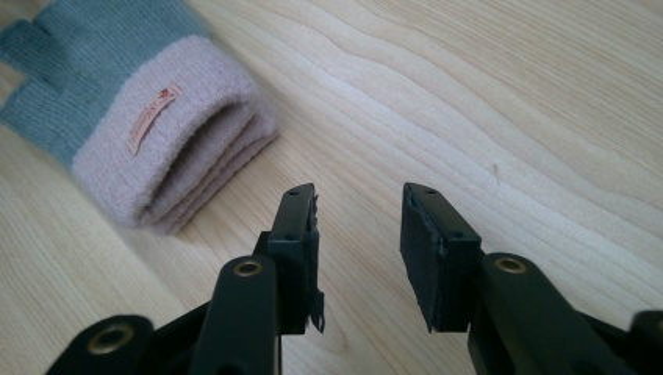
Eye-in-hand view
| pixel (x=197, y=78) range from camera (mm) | 137 |
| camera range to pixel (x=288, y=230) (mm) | 78 |
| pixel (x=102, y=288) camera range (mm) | 160 |
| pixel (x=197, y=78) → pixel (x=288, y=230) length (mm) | 91 |
